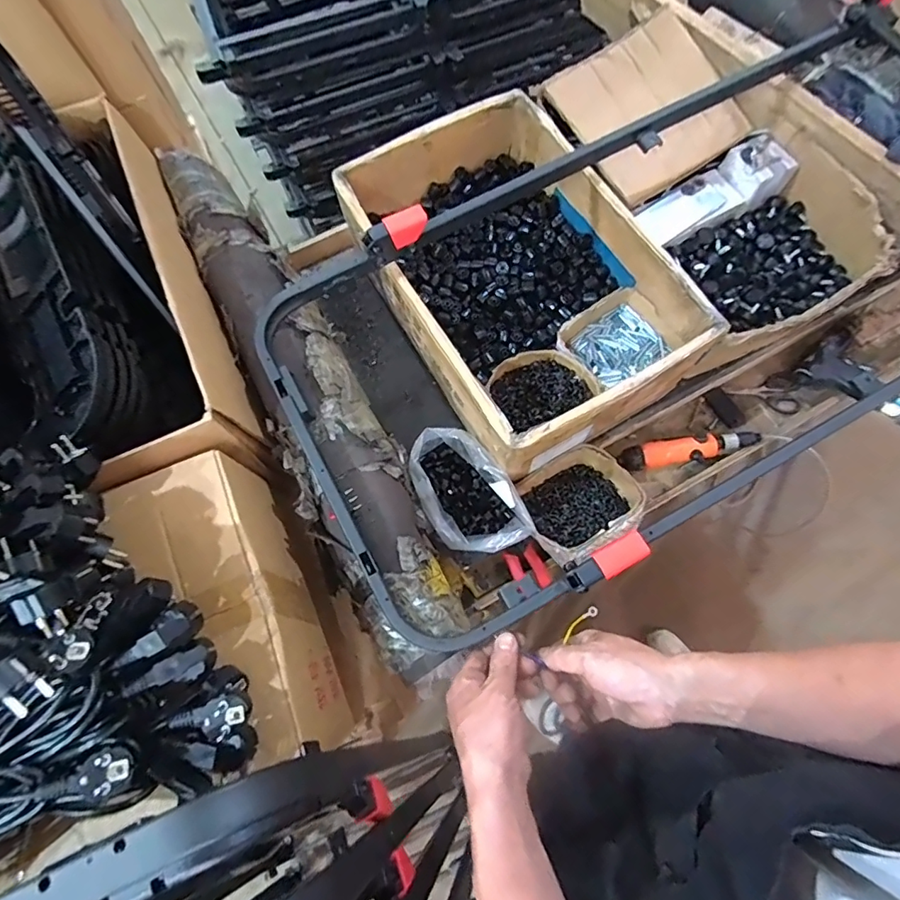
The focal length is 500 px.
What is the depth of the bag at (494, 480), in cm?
71.6
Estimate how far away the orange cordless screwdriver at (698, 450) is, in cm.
80.6
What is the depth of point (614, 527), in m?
0.700
